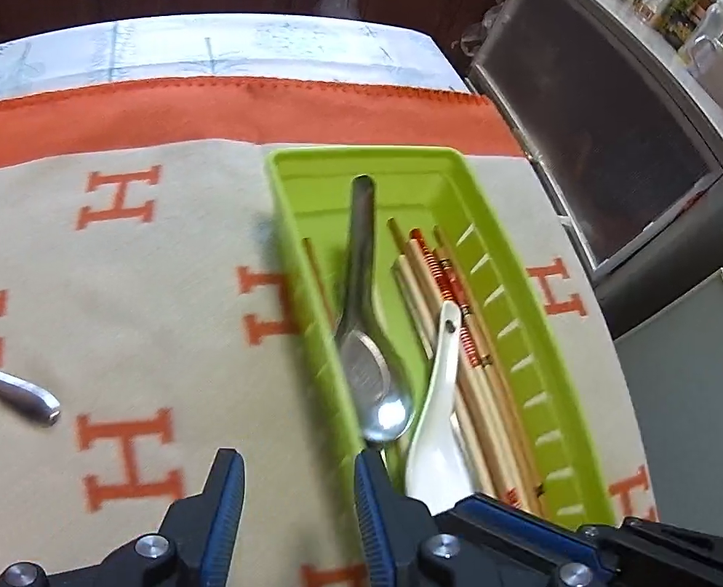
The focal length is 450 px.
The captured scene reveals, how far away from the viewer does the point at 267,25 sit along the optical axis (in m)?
0.38

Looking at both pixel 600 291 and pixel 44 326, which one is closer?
pixel 44 326

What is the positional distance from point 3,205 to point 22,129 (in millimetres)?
74

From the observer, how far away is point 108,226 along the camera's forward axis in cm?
21.7

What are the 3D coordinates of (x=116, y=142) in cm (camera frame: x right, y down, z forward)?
(-15.4, -10.2, 24.7)

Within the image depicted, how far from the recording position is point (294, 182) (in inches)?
9.19

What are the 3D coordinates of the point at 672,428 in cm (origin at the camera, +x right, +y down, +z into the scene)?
(45.8, 17.6, 51.2)

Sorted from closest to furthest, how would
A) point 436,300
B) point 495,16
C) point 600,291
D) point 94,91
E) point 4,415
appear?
1. point 4,415
2. point 436,300
3. point 94,91
4. point 600,291
5. point 495,16

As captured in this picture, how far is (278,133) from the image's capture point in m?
0.29

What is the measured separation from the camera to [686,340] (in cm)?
51.1

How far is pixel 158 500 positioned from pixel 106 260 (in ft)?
0.41

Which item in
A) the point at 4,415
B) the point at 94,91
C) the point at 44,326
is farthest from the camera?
the point at 94,91

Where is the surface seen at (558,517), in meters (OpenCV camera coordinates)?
(0.108, 0.113, 0.198)

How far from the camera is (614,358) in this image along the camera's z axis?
0.27m

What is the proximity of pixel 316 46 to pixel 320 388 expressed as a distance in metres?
0.32

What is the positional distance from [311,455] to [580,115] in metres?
0.73

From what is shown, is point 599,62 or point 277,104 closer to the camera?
point 277,104

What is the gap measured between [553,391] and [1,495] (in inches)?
10.56

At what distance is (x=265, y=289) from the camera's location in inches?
8.87

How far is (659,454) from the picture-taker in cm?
52.5

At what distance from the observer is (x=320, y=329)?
174 millimetres

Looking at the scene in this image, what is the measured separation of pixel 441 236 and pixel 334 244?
0.07 meters

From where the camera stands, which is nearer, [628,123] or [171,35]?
[171,35]
